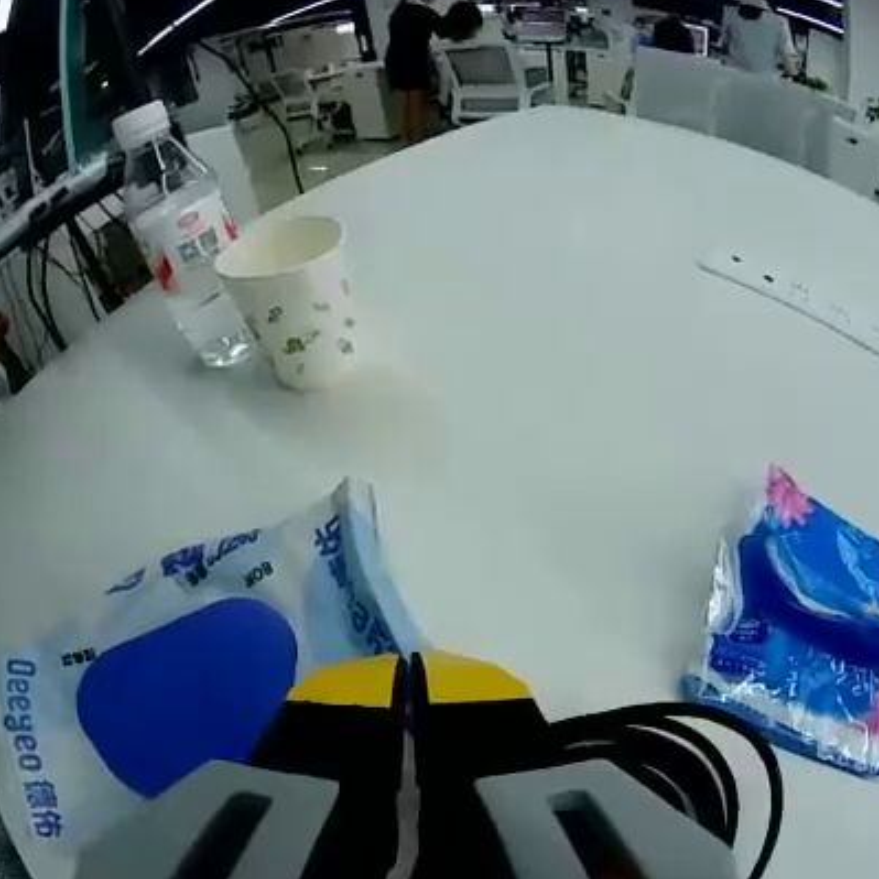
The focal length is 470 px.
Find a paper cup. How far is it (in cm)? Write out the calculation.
Pixel: (289, 250)
Endpoints: (242, 314), (351, 295)
Size in pixels = √((351 - 242)² + (314 - 295)²) = 111 px
True size ≈ 5.5 cm
Distance = focal length · true size / size in pixels = 470 · 5.5 / 111 = 23.3 cm
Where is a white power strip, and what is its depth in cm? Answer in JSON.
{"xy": [730, 265], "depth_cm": 27.8}
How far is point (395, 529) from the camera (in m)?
0.191
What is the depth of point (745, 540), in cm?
12.5
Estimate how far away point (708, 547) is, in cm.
15.5
